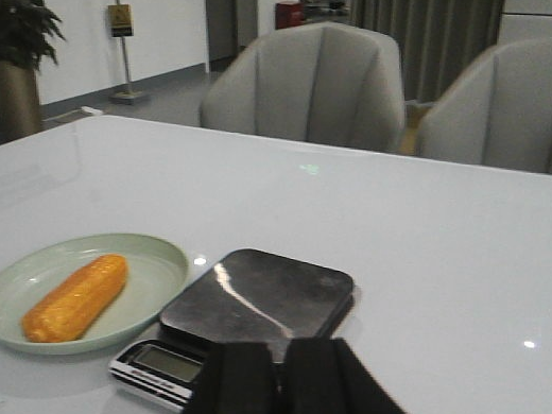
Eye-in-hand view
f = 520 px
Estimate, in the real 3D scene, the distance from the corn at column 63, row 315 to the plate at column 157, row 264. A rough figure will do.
about 141 millimeters
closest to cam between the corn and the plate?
the corn
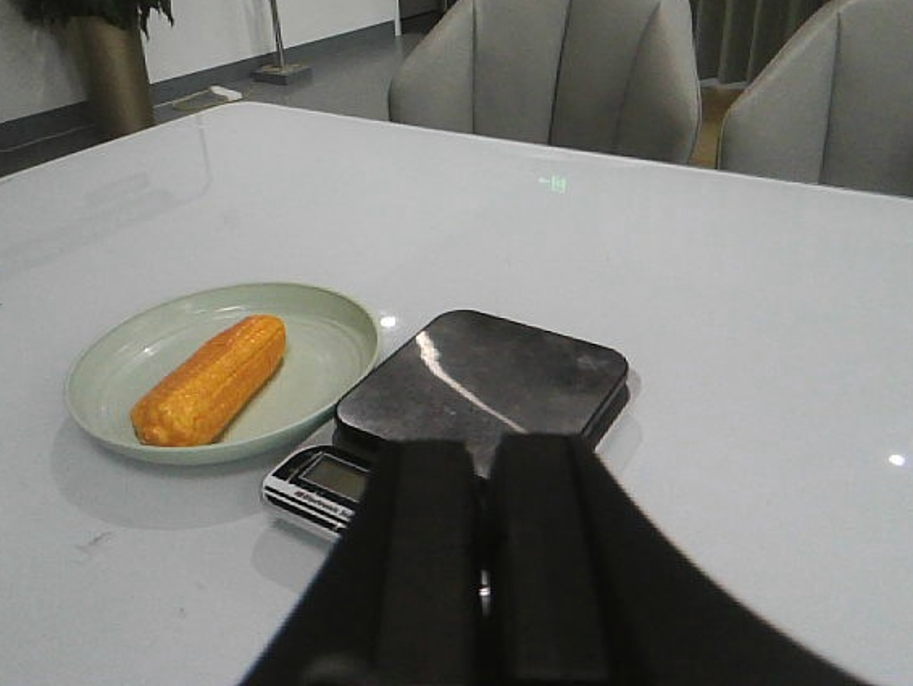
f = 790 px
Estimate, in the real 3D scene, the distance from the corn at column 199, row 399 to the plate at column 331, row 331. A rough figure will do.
about 134 millimeters
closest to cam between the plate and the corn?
the corn
